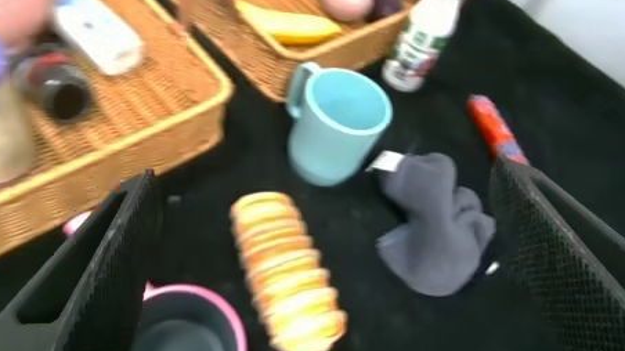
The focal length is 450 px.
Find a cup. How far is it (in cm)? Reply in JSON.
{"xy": [339, 105], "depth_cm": 43.8}
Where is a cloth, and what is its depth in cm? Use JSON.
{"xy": [430, 250], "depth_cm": 40.8}
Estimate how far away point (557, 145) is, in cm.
58.6
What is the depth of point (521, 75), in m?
0.66
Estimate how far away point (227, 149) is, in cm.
45.3
